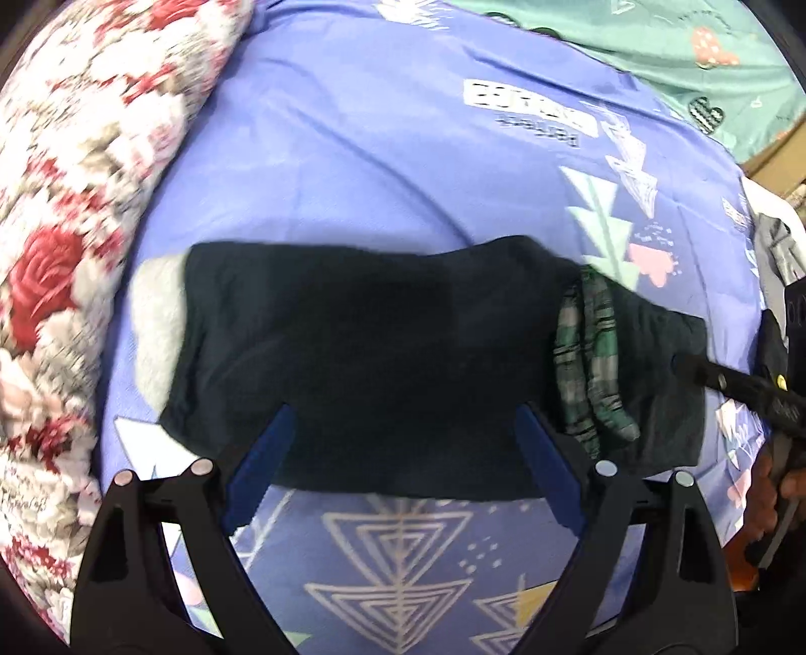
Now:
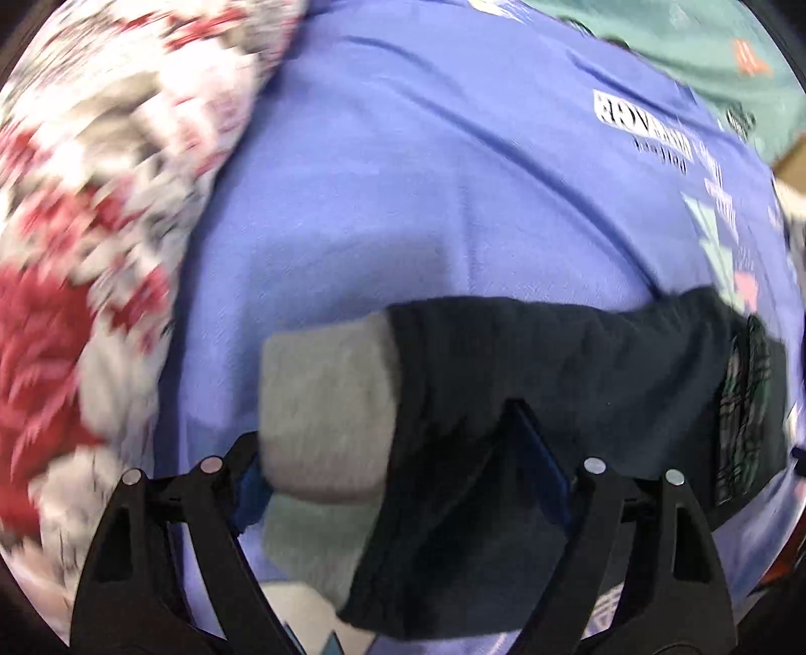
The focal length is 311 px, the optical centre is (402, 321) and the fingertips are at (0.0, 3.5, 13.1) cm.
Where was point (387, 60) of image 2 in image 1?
[284, 78]
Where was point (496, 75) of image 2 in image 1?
[368, 78]
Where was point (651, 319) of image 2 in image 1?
[425, 258]
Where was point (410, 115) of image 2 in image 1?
[281, 123]
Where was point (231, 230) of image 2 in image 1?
[163, 209]
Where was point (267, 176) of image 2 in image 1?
[189, 173]
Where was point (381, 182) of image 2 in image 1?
[249, 174]
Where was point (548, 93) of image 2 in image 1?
[418, 87]
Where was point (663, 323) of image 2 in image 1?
[440, 262]
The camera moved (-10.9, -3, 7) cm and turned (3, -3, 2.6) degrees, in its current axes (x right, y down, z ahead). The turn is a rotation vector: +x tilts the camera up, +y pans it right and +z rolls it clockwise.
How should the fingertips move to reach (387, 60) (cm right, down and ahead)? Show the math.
Same point in image 1: (284, 78)
Lens distortion: too large to triangulate
Depth ≈ 17.9 cm
Right of the camera ≈ -1.2 cm
Down from the camera ≈ -20.5 cm
Offset = (right, down, depth) - fingertips = (-1.2, -20.5, 17.9) - (0.0, 3.5, 13.1) = (-1.2, -24.0, 4.8) cm
Between the fingers? no
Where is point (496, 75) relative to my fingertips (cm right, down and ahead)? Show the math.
Same point in image 1: (368, 78)
Lens distortion: too large to triangulate
Depth ≈ 18.4 cm
Right of the camera ≈ 7.7 cm
Down from the camera ≈ -20.1 cm
Offset = (right, down, depth) - fingertips = (7.7, -20.1, 18.4) - (0.0, 3.5, 13.1) = (7.7, -23.6, 5.3) cm
Between the fingers? no
